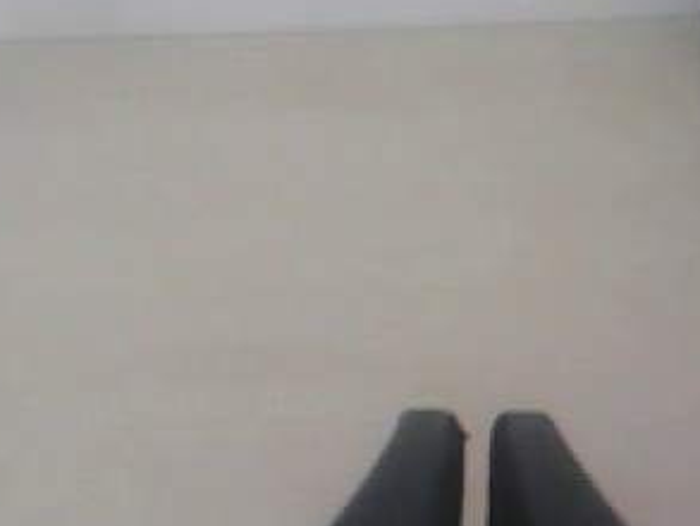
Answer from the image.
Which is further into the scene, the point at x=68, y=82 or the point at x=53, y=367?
point at x=68, y=82
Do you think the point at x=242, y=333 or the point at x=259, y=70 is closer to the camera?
point at x=242, y=333
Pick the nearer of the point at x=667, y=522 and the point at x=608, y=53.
point at x=667, y=522
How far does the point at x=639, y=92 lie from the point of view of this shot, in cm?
57.4
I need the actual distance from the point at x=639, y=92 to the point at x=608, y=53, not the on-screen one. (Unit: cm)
4.7
